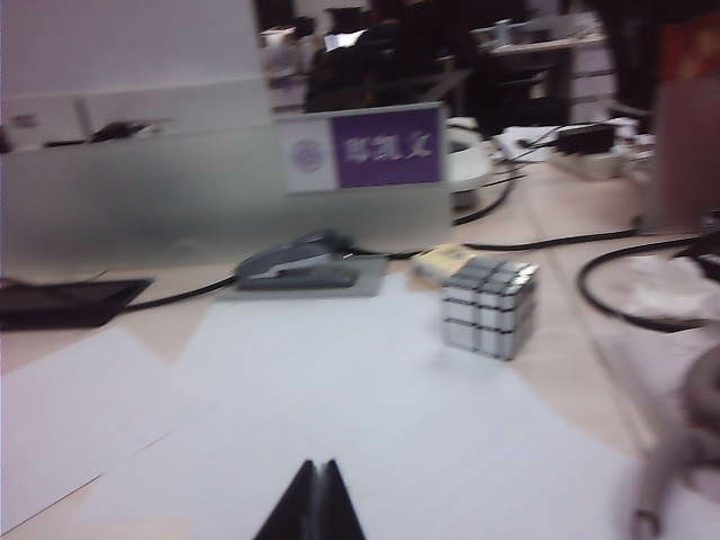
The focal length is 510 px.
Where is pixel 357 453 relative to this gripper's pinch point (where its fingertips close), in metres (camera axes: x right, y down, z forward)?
(0.003, 0.083, 0.236)

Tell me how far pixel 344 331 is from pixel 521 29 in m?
3.789

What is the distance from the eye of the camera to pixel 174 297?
0.572 metres

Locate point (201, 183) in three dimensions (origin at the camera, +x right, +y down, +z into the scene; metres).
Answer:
(-0.198, -0.102, 0.617)

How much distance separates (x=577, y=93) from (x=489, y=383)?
12.028 ft

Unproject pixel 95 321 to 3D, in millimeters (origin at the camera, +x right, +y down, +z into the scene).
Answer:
(-289, 56, 548)

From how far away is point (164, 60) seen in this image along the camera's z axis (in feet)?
2.298

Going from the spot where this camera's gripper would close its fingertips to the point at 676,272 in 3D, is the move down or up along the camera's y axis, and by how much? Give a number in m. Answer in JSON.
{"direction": "up", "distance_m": 0.033}

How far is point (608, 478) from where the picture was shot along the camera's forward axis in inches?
11.49

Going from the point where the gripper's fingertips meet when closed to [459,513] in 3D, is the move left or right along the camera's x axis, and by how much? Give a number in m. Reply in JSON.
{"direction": "right", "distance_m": 0.060}

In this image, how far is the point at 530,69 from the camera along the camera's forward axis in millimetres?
3610

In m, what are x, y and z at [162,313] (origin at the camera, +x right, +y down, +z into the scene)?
(-0.218, 0.048, 0.550)

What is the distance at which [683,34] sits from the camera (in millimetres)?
541

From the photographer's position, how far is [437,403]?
1.201 feet

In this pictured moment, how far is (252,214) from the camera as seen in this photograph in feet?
2.044

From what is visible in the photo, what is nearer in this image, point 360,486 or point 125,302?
point 360,486

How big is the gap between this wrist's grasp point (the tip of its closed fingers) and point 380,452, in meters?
0.249

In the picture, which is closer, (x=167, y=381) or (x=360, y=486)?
(x=360, y=486)

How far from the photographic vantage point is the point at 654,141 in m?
0.536

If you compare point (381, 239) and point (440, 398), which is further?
point (381, 239)

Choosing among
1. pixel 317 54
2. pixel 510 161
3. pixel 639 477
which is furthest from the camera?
pixel 317 54

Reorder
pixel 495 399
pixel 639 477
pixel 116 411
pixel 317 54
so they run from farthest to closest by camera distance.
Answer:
pixel 317 54
pixel 116 411
pixel 495 399
pixel 639 477

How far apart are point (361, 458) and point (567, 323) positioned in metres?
0.218

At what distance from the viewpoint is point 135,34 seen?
698 mm

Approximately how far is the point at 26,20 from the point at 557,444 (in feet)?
2.940

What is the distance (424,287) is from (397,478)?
0.246m

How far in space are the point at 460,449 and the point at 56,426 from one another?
0.307m
